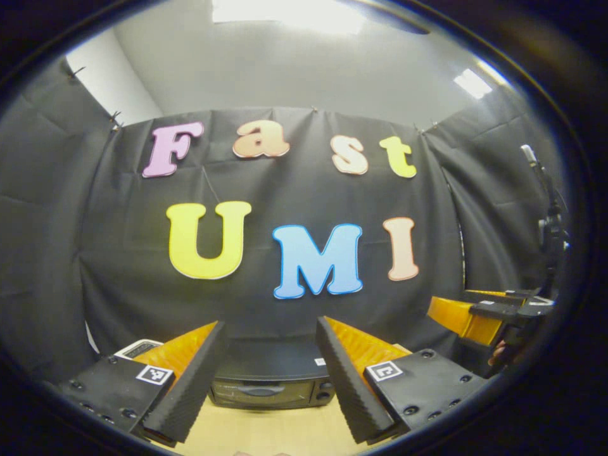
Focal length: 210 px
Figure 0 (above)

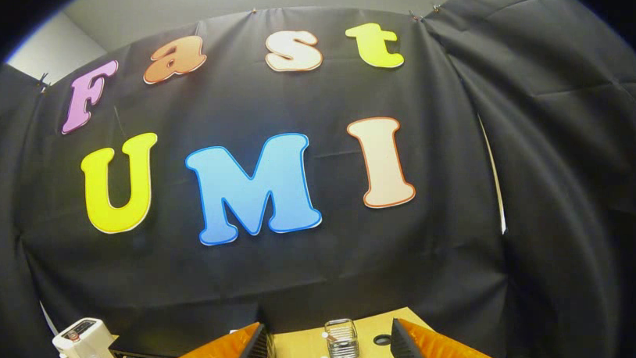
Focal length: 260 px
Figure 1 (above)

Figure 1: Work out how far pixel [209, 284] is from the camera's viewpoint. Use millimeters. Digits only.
601

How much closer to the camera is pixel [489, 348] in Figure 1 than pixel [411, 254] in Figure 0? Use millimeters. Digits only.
363

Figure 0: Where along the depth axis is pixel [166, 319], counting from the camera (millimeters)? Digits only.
613

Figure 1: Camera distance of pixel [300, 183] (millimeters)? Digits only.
670

